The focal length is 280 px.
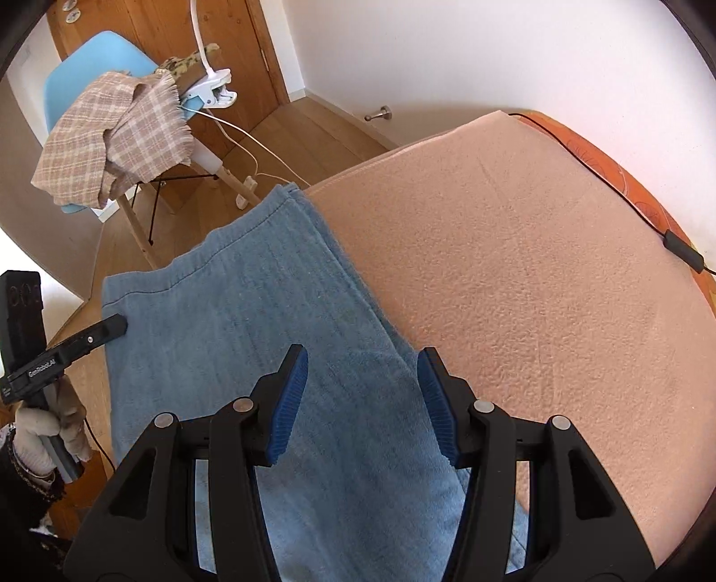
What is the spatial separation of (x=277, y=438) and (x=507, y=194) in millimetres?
246

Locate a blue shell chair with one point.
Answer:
(96, 63)

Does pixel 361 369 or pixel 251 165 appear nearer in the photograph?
pixel 361 369

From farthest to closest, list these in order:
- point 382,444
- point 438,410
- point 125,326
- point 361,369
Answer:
point 125,326 > point 361,369 > point 382,444 > point 438,410

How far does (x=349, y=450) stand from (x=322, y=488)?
0.027 metres

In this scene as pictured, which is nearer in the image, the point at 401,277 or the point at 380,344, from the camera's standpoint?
the point at 380,344

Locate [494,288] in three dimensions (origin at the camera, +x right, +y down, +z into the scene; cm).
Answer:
(9.0, 0.3, 17.1)

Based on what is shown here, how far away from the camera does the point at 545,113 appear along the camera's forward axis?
0.278 m

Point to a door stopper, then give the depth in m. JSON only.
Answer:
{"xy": [378, 114], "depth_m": 0.714}

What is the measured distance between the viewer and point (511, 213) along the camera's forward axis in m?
0.202

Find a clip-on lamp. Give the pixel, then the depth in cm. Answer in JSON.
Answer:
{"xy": [210, 89], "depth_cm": 34.2}

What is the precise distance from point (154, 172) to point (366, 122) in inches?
27.45

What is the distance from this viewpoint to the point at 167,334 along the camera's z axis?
17.5 centimetres

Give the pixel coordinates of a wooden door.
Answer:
[179, 26]

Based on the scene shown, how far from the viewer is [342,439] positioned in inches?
4.97

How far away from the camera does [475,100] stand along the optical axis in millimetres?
388

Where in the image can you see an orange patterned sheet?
(626, 188)

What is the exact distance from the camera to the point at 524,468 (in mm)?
109

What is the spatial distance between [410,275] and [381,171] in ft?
0.389

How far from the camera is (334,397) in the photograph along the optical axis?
138 mm

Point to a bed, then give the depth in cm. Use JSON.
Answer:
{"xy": [513, 268], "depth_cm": 17.7}

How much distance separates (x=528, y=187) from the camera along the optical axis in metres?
0.215

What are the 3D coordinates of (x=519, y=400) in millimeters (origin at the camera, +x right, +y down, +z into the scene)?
(93, 68, 133)
